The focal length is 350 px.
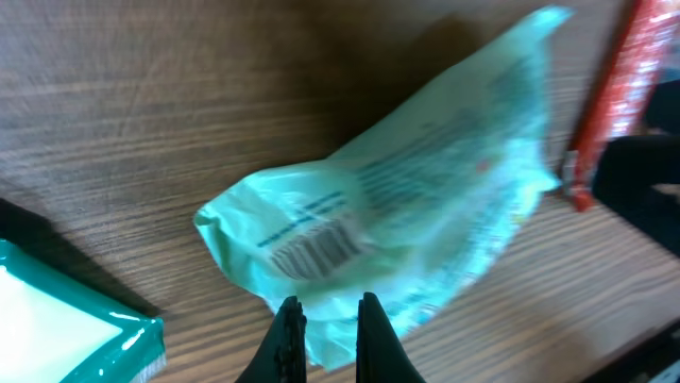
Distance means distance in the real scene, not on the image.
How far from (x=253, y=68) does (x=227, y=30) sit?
0.01 metres

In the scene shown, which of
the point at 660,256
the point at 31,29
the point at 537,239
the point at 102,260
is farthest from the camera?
the point at 660,256

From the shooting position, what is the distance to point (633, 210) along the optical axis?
9.0 cm

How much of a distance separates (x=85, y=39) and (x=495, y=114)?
109mm

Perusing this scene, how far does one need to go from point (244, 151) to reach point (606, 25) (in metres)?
0.17

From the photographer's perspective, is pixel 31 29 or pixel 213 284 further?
pixel 213 284

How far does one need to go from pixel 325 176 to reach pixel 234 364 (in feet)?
0.30

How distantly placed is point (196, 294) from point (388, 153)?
0.08m

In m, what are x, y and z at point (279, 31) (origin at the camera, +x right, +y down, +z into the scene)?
(-0.017, -0.045, 0.095)

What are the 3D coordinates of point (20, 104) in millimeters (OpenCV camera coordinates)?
(-73, -20, 78)

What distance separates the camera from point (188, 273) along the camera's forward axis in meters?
0.11

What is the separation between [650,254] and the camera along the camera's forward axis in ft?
0.92

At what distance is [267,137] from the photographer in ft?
0.35

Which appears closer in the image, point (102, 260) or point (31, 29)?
point (31, 29)

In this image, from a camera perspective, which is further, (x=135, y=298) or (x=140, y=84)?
(x=135, y=298)

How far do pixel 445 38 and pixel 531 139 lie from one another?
0.148 feet

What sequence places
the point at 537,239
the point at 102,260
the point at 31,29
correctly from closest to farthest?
the point at 31,29
the point at 102,260
the point at 537,239

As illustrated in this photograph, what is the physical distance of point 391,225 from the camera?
0.10 meters

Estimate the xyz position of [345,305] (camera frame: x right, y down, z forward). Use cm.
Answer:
(0.2, 3.4, 10.5)

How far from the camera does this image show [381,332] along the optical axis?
0.07 metres

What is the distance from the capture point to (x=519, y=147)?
11.2 centimetres

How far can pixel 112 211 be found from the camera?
0.310 ft

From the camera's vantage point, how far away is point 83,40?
0.08m
